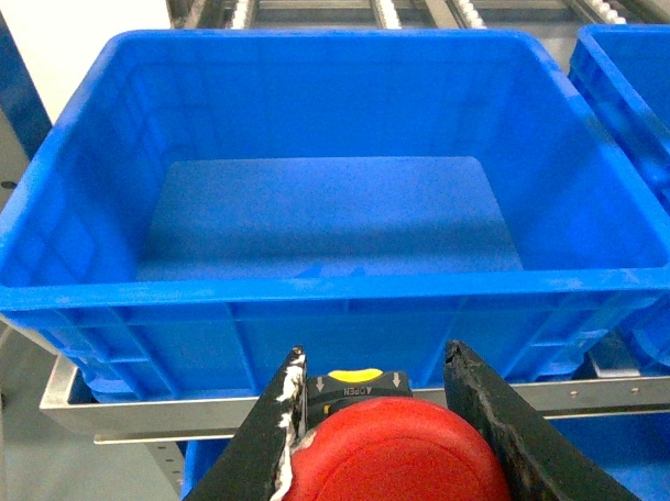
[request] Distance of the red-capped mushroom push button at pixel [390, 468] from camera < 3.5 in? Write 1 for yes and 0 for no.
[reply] 1
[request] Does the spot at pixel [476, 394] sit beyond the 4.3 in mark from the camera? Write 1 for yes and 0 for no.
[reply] 0
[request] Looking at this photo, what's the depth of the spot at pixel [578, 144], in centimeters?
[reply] Its depth is about 36.5 cm.
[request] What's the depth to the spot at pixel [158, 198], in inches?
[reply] Depth: 20.0 in.
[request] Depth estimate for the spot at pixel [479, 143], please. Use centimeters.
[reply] The spot at pixel [479, 143] sits about 54.7 cm away.
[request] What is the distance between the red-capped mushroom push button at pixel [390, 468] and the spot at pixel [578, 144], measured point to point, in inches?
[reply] Straight line: 14.8 in.
